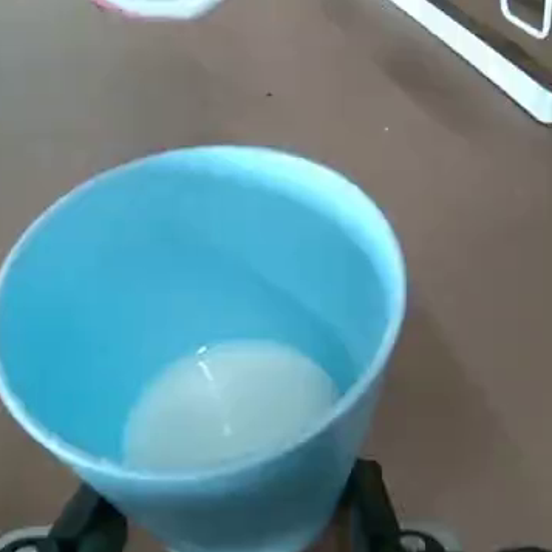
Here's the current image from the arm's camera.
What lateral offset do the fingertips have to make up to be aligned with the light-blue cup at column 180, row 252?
Left: 14 mm.
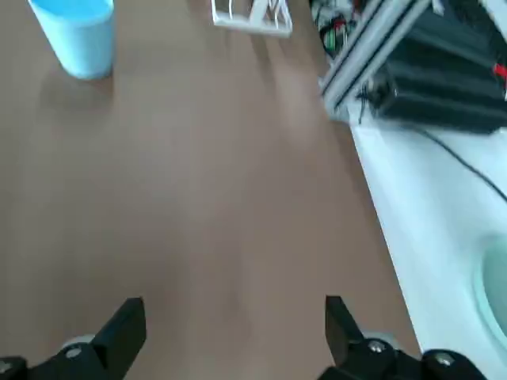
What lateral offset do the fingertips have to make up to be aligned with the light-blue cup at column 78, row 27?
Left: 169 mm.
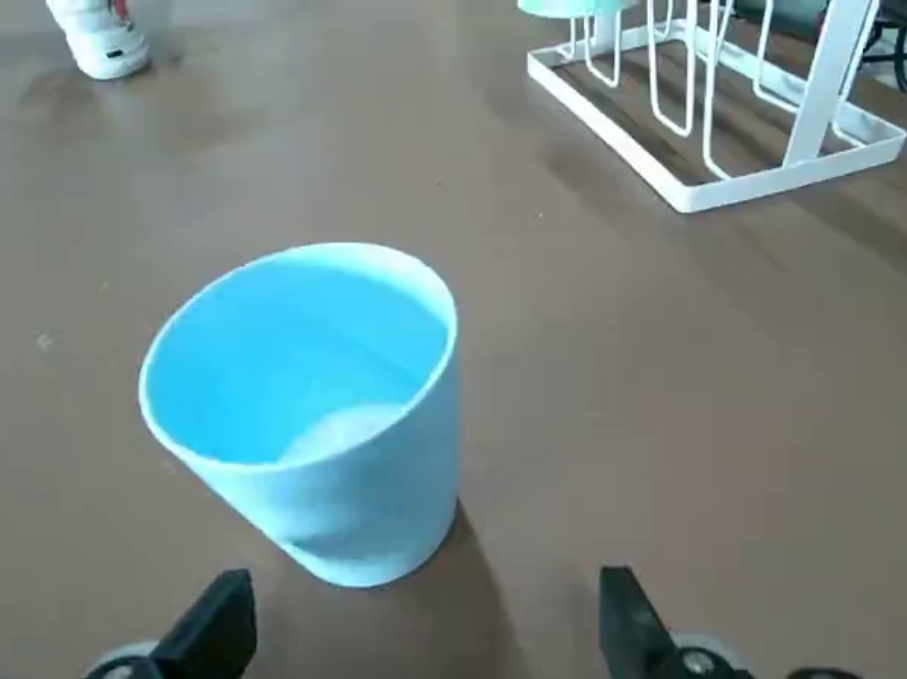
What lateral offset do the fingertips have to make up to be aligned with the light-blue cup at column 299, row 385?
Left: 45 mm.
